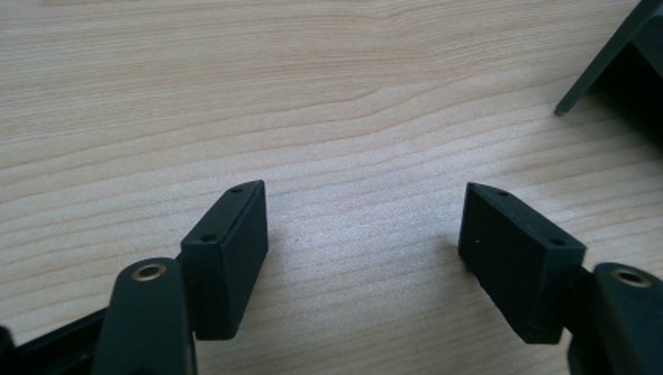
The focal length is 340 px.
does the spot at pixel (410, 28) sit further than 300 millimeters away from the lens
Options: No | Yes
No
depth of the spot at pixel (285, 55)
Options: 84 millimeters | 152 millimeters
152 millimeters
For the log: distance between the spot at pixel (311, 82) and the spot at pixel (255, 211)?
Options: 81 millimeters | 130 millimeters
81 millimeters
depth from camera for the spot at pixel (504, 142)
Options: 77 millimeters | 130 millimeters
130 millimeters
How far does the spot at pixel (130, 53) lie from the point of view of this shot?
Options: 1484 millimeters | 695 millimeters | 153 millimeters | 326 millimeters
153 millimeters
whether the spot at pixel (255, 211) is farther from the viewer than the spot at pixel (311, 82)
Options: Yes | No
No
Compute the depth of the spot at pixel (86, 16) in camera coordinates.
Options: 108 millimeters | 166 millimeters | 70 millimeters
166 millimeters
